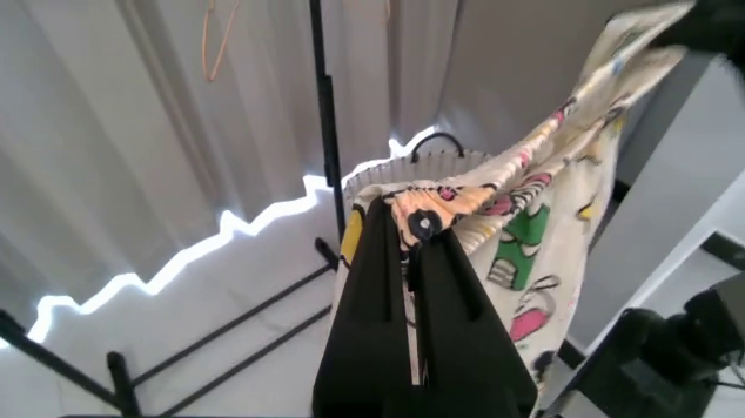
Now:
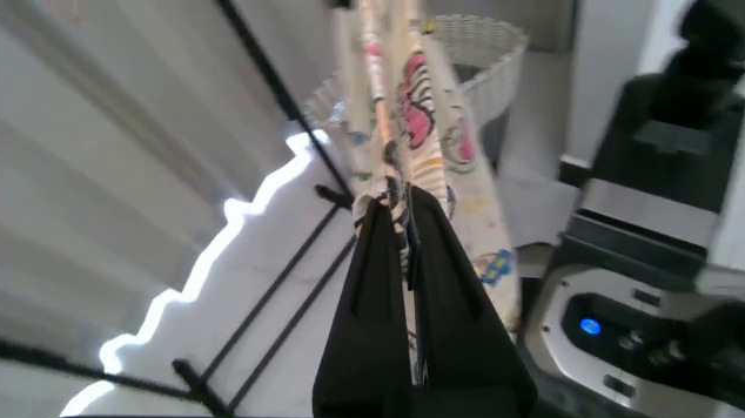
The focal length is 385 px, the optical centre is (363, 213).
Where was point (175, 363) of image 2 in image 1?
[111, 355]
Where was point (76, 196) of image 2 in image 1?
[97, 161]
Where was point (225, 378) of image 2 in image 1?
[155, 392]
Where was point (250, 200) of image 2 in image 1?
[249, 220]
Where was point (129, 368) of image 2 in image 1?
[58, 338]
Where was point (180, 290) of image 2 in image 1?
[146, 280]
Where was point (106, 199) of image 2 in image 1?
[122, 172]
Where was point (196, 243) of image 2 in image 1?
[181, 240]
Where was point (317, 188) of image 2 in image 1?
[318, 241]
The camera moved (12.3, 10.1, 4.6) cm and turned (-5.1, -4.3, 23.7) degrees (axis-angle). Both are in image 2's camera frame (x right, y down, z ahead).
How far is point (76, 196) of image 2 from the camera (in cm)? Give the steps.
Same point in image 1: (97, 161)
Lens distortion: small
Corrected for the turn = (97, 161) rotated by (5.1, 4.3, -23.7) degrees = (131, 231)
Disparity in x = 131 − 76 = 55 px
Pixels from centre = 131 − 363 = -232 px
Depth = (focal length × move right − pixels from centre × move ahead) ÷ disparity = (385 × 12.3 − (-232) × 4.6) ÷ 55 = (4735.5 − (-1067.2)) ÷ 55 = 5802.7 ÷ 55 = 105.5 cm
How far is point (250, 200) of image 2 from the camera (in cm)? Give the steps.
Same point in image 1: (249, 220)
Lens distortion: small
Corrected for the turn = (249, 220) rotated by (5.1, 4.3, -23.7) degrees = (284, 225)
Disparity in x = 284 − 250 = 34 px
Pixels from centre = 284 − 363 = -79 px
Depth = (focal length × move right − pixels from centre × move ahead) ÷ disparity = (385 × 12.3 − (-79) × 4.6) ÷ 34 = (4735.5 − (-363.4)) ÷ 34 = 5098.9 ÷ 34 = 150.0 cm
